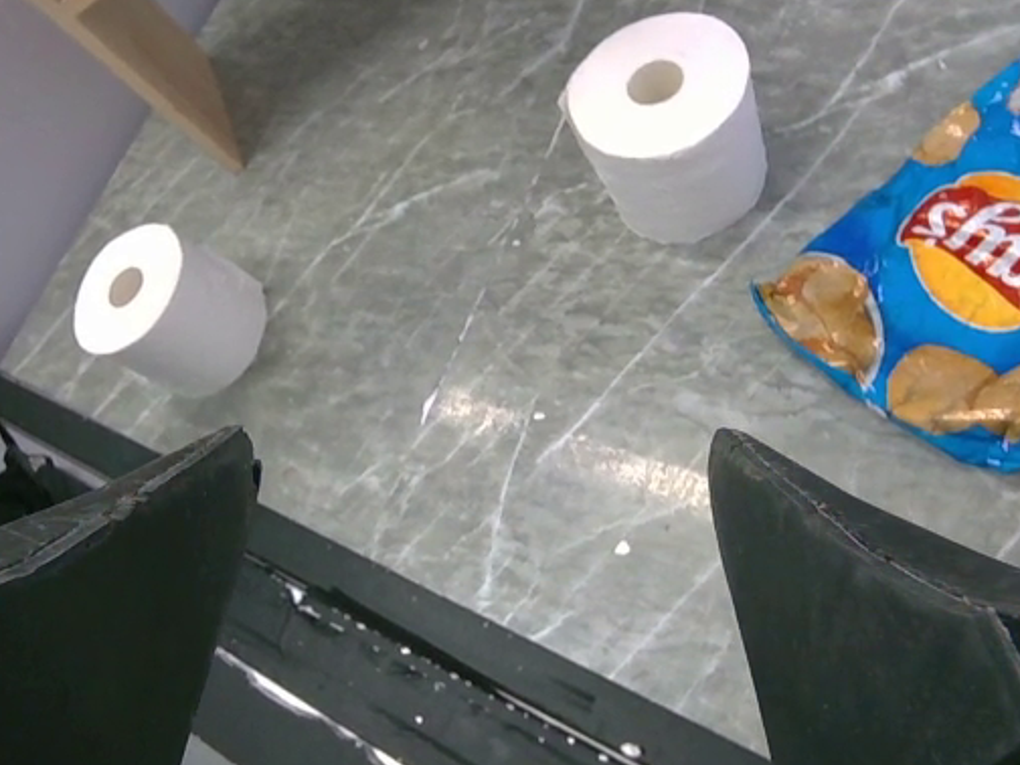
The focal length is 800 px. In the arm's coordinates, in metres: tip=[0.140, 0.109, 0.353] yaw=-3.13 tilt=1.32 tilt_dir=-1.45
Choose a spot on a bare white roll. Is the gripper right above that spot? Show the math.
Bare white roll: pixel (660, 106)
Spot straight below the gripper: (751, 623)
Offset right in the image: about -0.004 m
Offset up in the image: about 0.287 m
Image right, in the arm's axes = (cos(yaw), sin(yaw)) = (cos(-3.13), sin(-3.13)) = (-1.000, -0.012)
Image up, in the arm's axes = (-sin(yaw), cos(yaw)) = (0.012, -1.000)
Move = offset right * image right + offset up * image up = -0.004 * (-1.000, -0.012) + 0.287 * (0.012, -1.000) = (0.007, -0.287) m
Target = tip + move = (0.140, 0.109) + (0.007, -0.287) = (0.147, -0.178) m
Distance to move = sqrt(0.007^2 + (-0.287)^2) = 0.287 m
Lined up (within 0.02 m)? 0.287 >= 0.02, so no
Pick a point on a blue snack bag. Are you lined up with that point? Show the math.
Blue snack bag: pixel (966, 302)
Spot straight below the gripper: (751, 623)
Offset right in the image: about 0.140 m
Offset up in the image: about 0.163 m
Image right, in the arm's axes = (cos(yaw), sin(yaw)) = (cos(-3.13), sin(-3.13)) = (-1.000, -0.012)
Image up, in the arm's axes = (-sin(yaw), cos(yaw)) = (0.012, -1.000)
Move = offset right * image right + offset up * image up = 0.140 * (-1.000, -0.012) + 0.163 * (0.012, -1.000) = (-0.138, -0.165) m
Target = tip + move = (0.140, 0.109) + (-0.138, -0.165) = (0.002, -0.056) m
Distance to move = sqrt((-0.138)^2 + (-0.165)^2) = 0.215 m
Lined up (within 0.02 m)? 0.215 >= 0.02, so no
